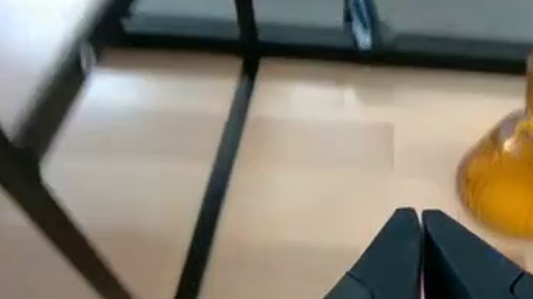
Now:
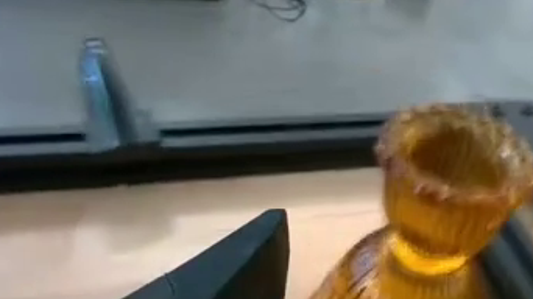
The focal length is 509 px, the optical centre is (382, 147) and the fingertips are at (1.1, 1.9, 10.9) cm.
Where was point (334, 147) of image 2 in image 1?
[510, 61]
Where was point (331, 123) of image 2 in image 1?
[509, 44]
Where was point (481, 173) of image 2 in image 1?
out of view
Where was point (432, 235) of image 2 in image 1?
out of view
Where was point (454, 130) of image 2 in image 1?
out of view
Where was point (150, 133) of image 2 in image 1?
[389, 37]
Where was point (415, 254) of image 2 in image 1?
out of view
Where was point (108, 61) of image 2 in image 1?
out of view
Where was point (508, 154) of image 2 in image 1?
out of view
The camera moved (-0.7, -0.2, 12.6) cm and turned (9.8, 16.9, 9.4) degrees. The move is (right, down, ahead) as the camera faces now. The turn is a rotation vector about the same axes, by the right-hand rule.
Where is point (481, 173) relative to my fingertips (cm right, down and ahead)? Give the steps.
In image 1: out of view, so can't triangulate
Depth by eye ≈ 12.4 cm
Right of the camera = (x - centre x) * depth / focal length = (481 - 382) * 12.4 / 509 = 2.4 cm
Down from the camera = (y - centre y) * depth / focal length = (173 - 147) * 12.4 / 509 = 0.6 cm
From the fingertips = (right, down, depth) - fingertips = (2.4, 0.6, 12.4) - (1.1, 1.9, 10.9) = (1.3, -1.3, 1.5) cm
Between the fingers? no
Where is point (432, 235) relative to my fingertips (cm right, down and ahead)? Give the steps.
In image 1: out of view, so can't triangulate
Depth by eye ≈ 11.9 cm
Right of the camera = (x - centre x) * depth / focal length = (432 - 382) * 11.9 / 509 = 1.2 cm
Down from the camera = (y - centre y) * depth / focal length = (235 - 147) * 11.9 / 509 = 2.1 cm
From the fingertips = (right, down, depth) - fingertips = (1.2, 2.1, 11.9) - (1.1, 1.9, 10.9) = (0.1, 0.2, 1.0) cm
Between the fingers? maybe
